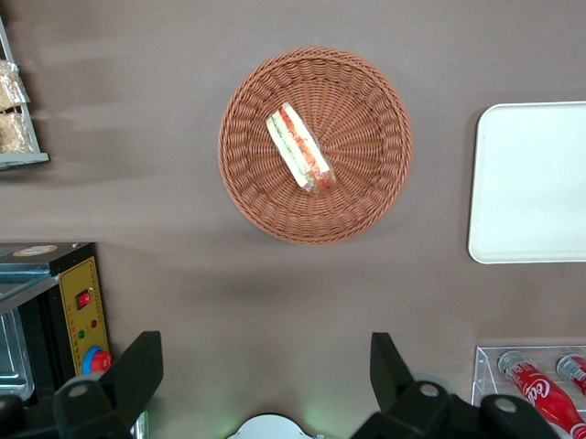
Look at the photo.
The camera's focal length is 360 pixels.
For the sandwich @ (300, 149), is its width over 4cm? yes
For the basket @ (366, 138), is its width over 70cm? no
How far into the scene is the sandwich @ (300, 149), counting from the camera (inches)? Approximately 19.3in.
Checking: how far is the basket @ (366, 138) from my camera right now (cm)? I'd estimate 56.7cm.
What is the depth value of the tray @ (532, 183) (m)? Maybe 0.587m.
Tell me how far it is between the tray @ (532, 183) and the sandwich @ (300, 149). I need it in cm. It's about 40.1cm.
